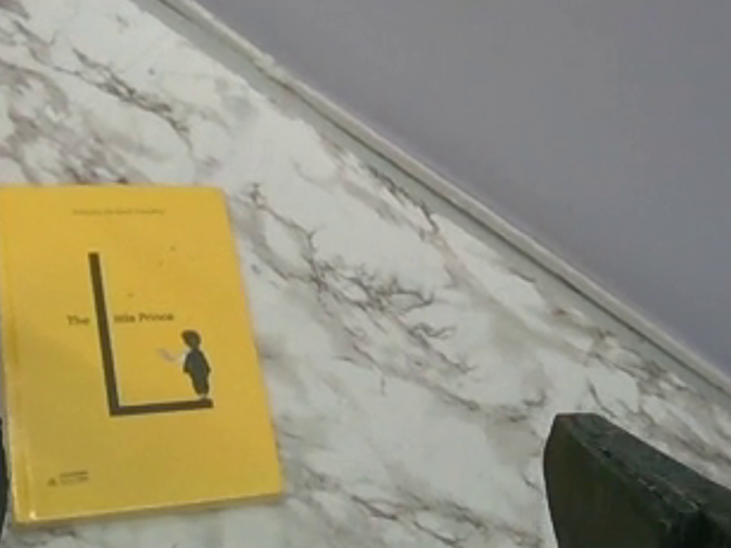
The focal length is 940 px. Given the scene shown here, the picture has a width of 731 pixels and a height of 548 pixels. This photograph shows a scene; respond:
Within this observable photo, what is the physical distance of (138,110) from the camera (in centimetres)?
66.0

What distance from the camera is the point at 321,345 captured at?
60.8cm

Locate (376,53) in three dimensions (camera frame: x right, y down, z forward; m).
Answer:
(0.007, -0.161, 0.694)

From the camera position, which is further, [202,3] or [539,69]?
[202,3]

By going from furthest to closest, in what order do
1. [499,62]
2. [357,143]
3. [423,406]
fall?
[357,143] → [499,62] → [423,406]

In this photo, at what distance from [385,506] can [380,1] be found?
0.35 m

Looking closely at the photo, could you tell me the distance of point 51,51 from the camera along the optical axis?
662mm

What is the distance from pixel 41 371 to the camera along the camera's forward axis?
517mm

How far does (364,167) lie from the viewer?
2.311 feet

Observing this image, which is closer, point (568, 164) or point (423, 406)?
point (423, 406)

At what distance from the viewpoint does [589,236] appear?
71.0 cm

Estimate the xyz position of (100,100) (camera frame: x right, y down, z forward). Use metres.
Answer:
(-0.186, -0.121, 0.652)

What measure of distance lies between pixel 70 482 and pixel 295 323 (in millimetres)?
182

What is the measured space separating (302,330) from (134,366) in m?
0.12

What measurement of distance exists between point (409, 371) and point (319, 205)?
0.14 meters

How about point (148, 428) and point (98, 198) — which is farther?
point (98, 198)

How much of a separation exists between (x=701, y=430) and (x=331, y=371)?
0.925ft

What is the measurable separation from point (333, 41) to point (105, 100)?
174mm

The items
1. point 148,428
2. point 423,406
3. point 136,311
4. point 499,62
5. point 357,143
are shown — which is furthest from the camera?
point 357,143

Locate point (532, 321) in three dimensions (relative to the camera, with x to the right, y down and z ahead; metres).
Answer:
(0.120, 0.035, 0.680)

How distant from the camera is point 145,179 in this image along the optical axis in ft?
2.07

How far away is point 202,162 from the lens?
65.5 cm

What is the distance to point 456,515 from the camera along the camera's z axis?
575 mm
